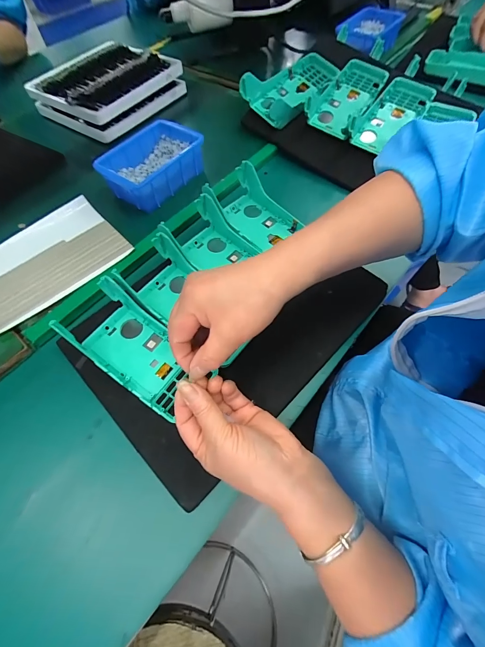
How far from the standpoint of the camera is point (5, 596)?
0.980ft

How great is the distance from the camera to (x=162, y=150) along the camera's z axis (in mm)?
482

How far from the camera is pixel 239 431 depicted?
0.24 metres

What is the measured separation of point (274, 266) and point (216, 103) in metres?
0.56

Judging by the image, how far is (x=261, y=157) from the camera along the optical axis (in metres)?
0.50

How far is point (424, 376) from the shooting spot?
0.774 ft

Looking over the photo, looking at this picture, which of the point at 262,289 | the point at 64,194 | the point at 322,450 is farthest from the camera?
the point at 64,194

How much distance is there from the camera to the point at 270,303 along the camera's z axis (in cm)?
22.3

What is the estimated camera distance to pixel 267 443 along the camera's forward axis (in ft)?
0.78

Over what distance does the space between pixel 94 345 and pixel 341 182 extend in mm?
441

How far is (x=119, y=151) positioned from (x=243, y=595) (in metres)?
1.05

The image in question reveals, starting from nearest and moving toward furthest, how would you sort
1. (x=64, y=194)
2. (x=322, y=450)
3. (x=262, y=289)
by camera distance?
(x=262, y=289) → (x=322, y=450) → (x=64, y=194)

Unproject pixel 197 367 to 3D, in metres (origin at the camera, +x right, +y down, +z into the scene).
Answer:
(-0.037, 0.036, 0.243)

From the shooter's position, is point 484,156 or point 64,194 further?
point 64,194

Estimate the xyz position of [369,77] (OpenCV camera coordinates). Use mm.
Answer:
(220, -426, 511)

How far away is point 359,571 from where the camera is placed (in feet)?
0.69

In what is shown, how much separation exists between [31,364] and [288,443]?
32.0 centimetres

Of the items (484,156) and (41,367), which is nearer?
(484,156)

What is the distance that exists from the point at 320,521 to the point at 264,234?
1.124 feet

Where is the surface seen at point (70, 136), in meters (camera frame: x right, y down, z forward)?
(-0.333, -0.361, 0.569)

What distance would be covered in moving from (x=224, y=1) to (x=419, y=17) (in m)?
0.50

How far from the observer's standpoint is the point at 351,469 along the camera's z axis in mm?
329

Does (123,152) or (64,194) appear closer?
(123,152)
